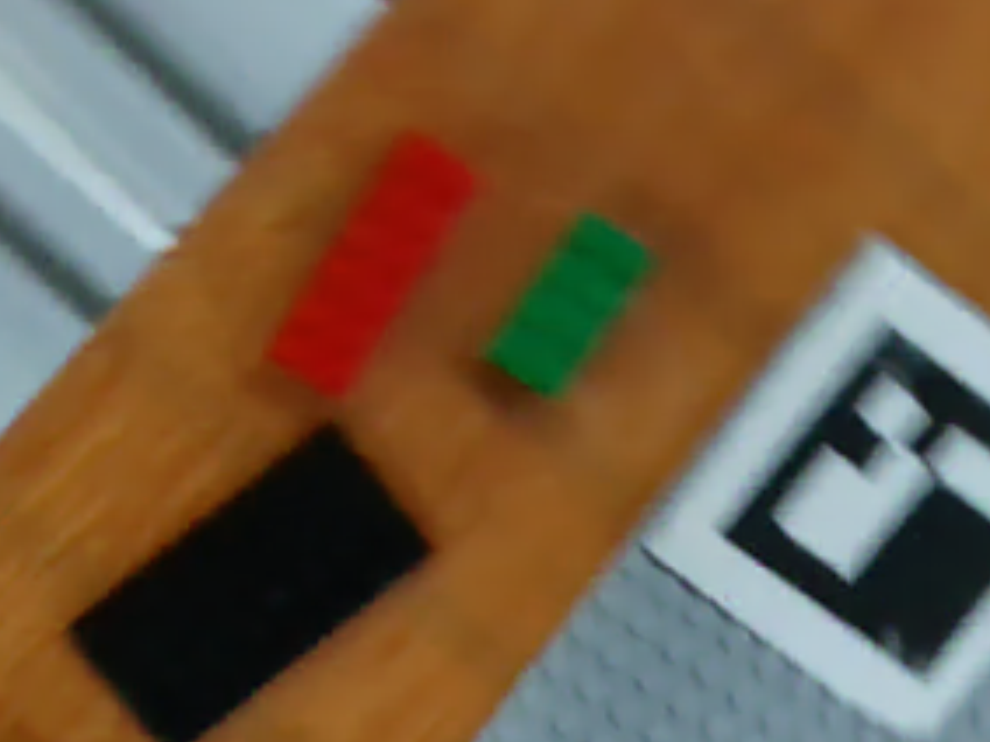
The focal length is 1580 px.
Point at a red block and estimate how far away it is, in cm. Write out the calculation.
Position in the image: (393, 236)
Endpoints: (304, 378), (444, 152)
Size in the image = √((444 − 304)² + (378 − 152)²) = 266 px
Actual size ≈ 4.7 cm
Distance from the camera = focal length × actual size ÷ size in the image = 1580 × 4.7 ÷ 266 = 27.9 cm
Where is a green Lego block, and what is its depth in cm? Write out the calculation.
Position in the image: (596, 271)
Endpoints: (519, 377), (621, 235)
Size in the image = √((621 − 519)² + (377 − 235)²) = 175 px
Actual size ≈ 3.1 cm
Distance from the camera = focal length × actual size ÷ size in the image = 1580 × 3.1 ÷ 175 = 28.0 cm
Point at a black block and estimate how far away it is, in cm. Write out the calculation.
Position in the image: (271, 575)
Endpoints: (119, 693), (379, 486)
Size in the image = √((379 − 119)² + (693 − 486)²) = 332 px
Actual size ≈ 6.3 cm
Distance from the camera = focal length × actual size ÷ size in the image = 1580 × 6.3 ÷ 332 = 30.0 cm
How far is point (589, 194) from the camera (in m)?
0.291
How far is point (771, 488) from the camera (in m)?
0.294
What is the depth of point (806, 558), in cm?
29.6
